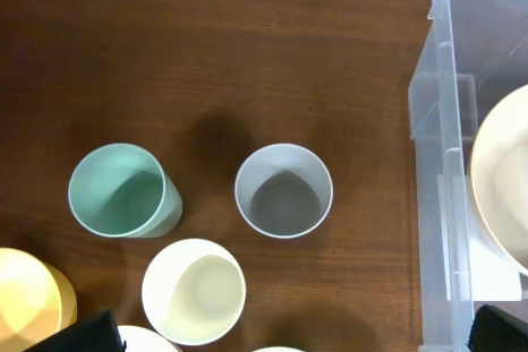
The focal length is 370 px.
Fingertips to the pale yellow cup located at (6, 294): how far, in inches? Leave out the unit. 14.9
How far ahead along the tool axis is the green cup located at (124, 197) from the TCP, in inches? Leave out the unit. 9.9
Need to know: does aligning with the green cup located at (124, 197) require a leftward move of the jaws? yes
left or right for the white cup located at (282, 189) left
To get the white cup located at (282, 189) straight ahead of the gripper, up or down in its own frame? down
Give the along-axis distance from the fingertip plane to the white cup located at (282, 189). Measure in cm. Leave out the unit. 26.9
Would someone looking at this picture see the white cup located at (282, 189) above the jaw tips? yes
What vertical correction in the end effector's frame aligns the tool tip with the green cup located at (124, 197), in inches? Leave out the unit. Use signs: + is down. 3.4
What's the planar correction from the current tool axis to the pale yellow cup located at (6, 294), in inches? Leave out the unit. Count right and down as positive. (-11.0, 6.4)
